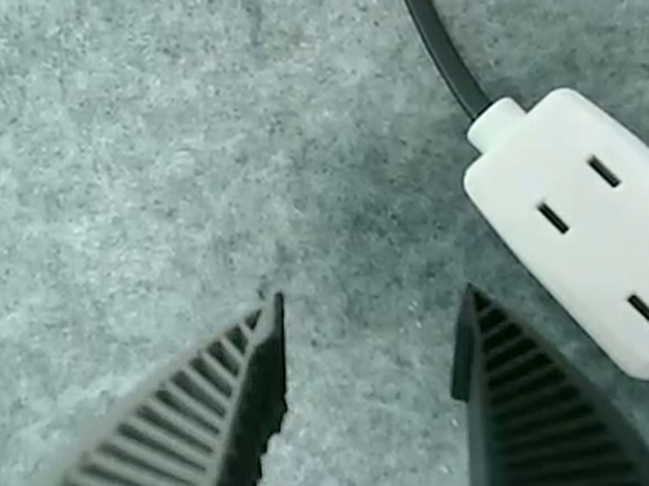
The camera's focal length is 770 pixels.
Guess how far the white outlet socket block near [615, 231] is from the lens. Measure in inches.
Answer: About 5.0 in from the camera.
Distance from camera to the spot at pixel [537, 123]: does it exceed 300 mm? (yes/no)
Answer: No
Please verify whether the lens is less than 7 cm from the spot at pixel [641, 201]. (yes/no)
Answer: No
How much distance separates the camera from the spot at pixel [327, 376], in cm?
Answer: Approximately 16.5 cm.
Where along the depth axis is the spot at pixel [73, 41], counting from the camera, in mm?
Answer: Somewhere near 187 mm.
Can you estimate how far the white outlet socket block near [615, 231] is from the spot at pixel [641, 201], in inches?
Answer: Best guess: 0.3 in.
